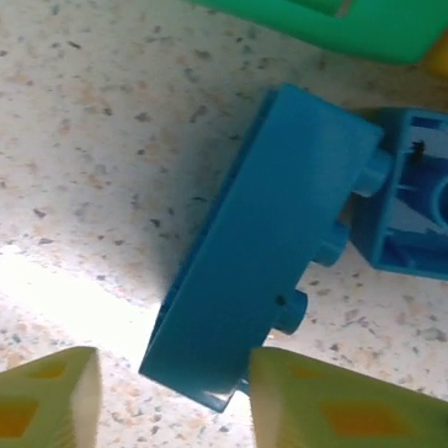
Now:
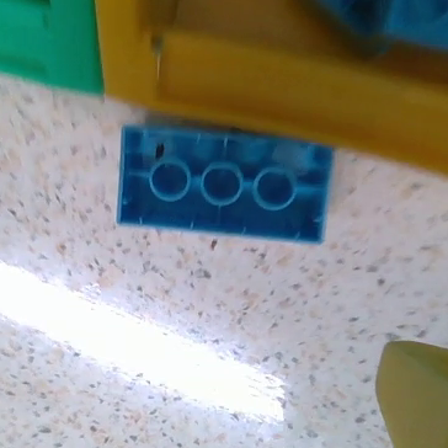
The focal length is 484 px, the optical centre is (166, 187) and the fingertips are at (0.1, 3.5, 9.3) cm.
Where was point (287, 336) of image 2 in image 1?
out of view
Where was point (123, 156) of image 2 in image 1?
[398, 158]
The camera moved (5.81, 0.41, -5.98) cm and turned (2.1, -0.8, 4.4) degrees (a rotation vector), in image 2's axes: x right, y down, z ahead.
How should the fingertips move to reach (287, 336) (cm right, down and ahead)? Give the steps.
Same point in image 1: out of view, so can't triangulate
Estimated depth ≈ 17.6 cm
Right of the camera = (x − centre x) × depth ÷ focal length = (287 − 166) × 17.6 ÷ 484 = 4.4 cm
Down from the camera = (y − centre y) × depth ÷ focal length = (336 − 187) × 17.6 ÷ 484 = 5.4 cm
Offset = (right, down, depth) − fingertips = (4.4, 5.4, 17.6) − (0.1, 3.5, 9.3) = (4.3, 1.9, 8.3) cm
Would the fingertips close on that exact spot? no
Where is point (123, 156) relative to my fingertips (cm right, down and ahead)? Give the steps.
Same point in image 1: (398, 158)
Lens distortion: small
Without the rotation = (398, 158) rotated by (-2.1, 0.8, -4.4) degrees = (404, 158)
Disparity in x = 404 − 123 = 281 px
Pixels from centre = 404 − 166 = 238 px
Depth = (focal length × move right − pixels from centre × move ahead) ÷ disparity = (484 × 5.81 − 238 × (-5.98)) ÷ 281 = (2812.04 − (-1423.24)) ÷ 281 = 4235.28 ÷ 281 = 15.1 cm
Right of the camera = (x − centre x) × depth ÷ focal length = (123 − 166) × 15.1 ÷ 484 = -1.3 cm
Down from the camera = (y − centre y) × depth ÷ focal length = (156 − 187) × 15.1 ÷ 484 = -1.0 cm
Offset = (right, down, depth) − fingertips = (-1.3, -1.0, 15.1) − (0.1, 3.5, 9.3) = (-1.4, -4.5, 5.8) cm
Would the fingertips close on that exact spot? no
